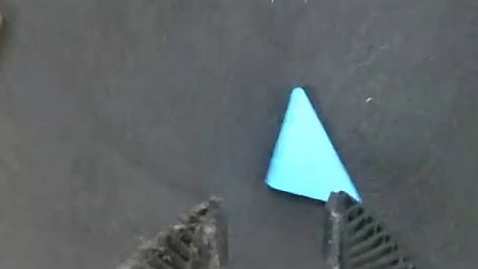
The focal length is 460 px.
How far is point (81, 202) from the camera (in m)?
0.152
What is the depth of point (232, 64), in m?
0.155
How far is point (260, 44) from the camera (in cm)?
15.6
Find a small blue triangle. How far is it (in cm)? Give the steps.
Location: (307, 168)
Edge pixels: (265, 177), (331, 142)
Span in the image = sqrt((331 - 265)**2 + (177 - 142)**2) = 75 px
Actual span ~ 2.5 cm
Distance from the camera = focal length * actual span / span in the image = 460 * 2.5 / 75 = 15.3 cm
